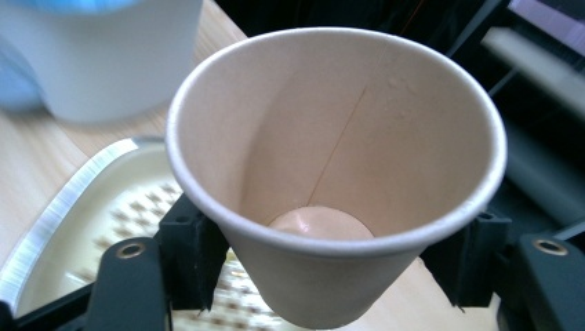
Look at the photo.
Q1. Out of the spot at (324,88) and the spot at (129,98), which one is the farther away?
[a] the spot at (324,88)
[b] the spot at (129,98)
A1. [b]

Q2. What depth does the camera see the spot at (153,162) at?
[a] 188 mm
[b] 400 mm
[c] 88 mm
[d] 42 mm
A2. [a]

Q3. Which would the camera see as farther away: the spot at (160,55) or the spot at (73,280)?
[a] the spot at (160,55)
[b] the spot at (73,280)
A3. [a]

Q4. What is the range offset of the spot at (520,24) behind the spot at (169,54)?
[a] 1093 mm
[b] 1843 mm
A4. [a]

